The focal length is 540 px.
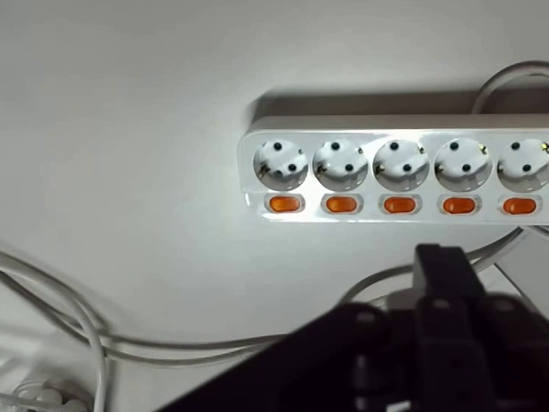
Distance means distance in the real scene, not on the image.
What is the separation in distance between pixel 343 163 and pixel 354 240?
83 millimetres

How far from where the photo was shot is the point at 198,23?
1.280ft

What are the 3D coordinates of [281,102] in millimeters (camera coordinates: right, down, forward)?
(6, -76, 405)

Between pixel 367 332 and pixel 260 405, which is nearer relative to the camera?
pixel 260 405

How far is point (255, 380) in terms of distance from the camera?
0.324 ft

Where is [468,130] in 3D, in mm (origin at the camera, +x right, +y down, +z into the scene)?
(128, -50, 346)

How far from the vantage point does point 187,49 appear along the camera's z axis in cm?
39.9

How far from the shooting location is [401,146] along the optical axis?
14.76 inches

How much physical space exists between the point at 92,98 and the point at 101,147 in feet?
0.12

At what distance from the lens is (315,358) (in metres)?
0.10

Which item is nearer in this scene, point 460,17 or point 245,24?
point 460,17

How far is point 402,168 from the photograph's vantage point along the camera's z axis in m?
0.38

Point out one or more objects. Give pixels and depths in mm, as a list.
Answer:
- small orange switch (342,204): 391 mm

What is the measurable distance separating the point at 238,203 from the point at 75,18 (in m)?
0.17

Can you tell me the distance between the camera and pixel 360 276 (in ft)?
1.51

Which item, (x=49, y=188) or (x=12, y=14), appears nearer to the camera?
(x=12, y=14)

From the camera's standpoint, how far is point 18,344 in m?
0.55

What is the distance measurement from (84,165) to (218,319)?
0.570 ft
